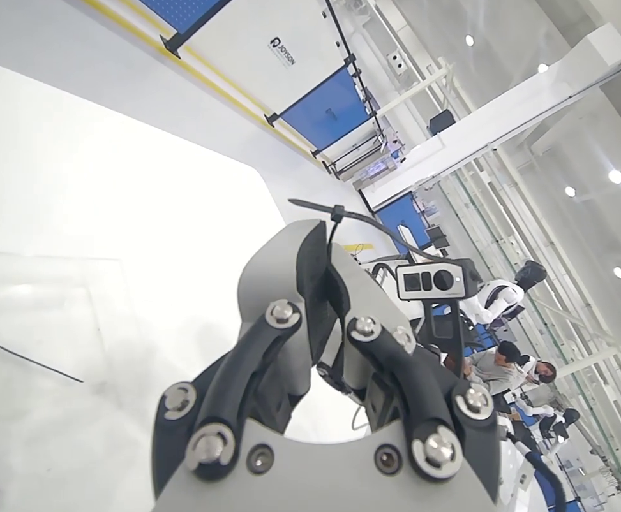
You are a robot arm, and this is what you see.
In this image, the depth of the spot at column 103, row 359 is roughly 25 centimeters.
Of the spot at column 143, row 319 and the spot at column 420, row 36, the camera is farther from the spot at column 420, row 36.
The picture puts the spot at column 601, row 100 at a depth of 325 centimeters.
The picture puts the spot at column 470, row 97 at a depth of 461 centimeters.
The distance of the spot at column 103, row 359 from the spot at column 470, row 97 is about 578 centimeters.
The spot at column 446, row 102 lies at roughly 474 centimeters from the camera.
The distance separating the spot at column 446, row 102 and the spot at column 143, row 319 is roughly 566 centimeters.
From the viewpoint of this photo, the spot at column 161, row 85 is 183 centimeters away.
